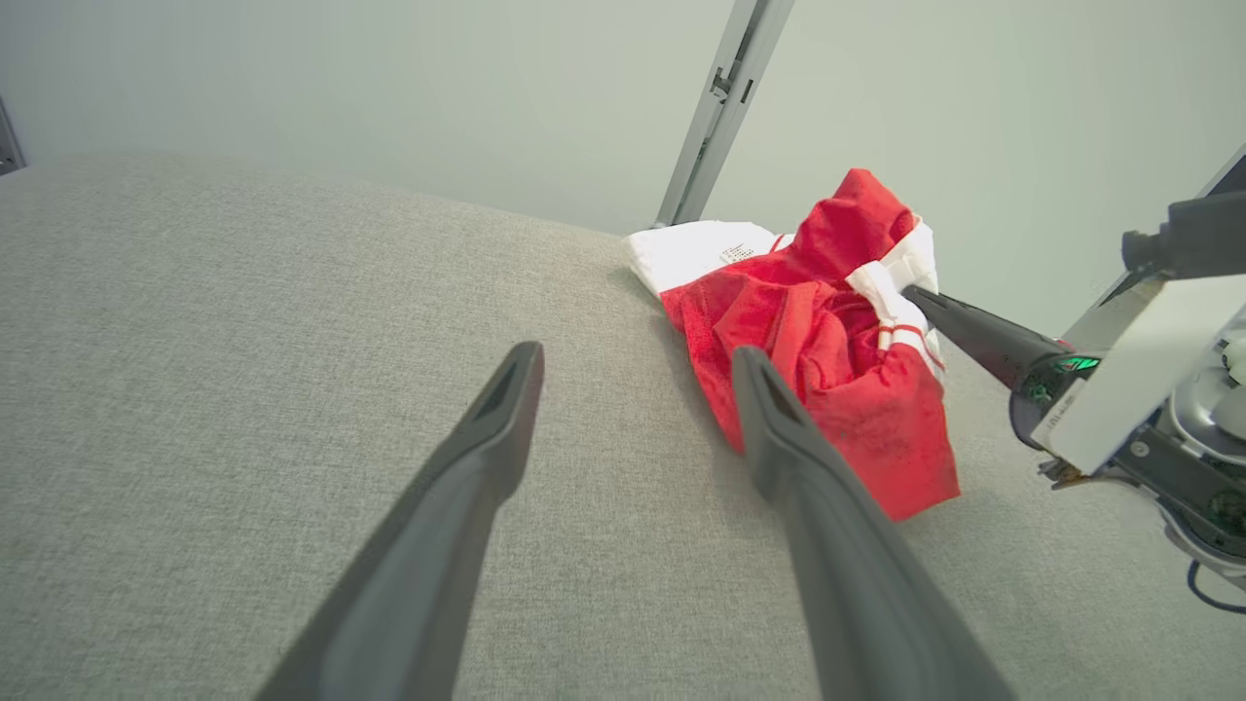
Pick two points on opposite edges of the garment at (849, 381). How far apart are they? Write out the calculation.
Physical span ≈ 16.6 cm
Opposite edges: (787, 247), (912, 514)
Span in the image = √((912 − 787)² + (514 − 247)²) = 295 px
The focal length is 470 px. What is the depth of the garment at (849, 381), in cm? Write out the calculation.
Depth = focal length × physical span ÷ span in the image = 470 × 16.6 ÷ 295 = 26.4 cm
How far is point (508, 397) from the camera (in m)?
0.09
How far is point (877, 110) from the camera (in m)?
0.76
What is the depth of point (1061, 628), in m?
0.25
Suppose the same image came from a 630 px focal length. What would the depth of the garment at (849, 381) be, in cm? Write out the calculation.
Depth = focal length × physical span ÷ span in the image = 630 × 16.6 ÷ 295 = 35.5 cm
